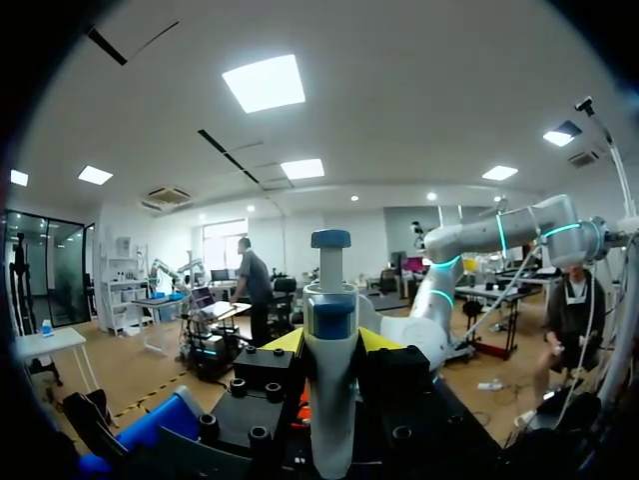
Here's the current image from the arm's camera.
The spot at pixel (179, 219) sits 4.49 m from the camera.
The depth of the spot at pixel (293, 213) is 5.39 m.
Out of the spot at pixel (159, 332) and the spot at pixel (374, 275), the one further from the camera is the spot at pixel (374, 275).
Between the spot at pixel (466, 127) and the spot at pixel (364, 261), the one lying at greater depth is the spot at pixel (364, 261).
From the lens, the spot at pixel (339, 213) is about 5.41 m away.
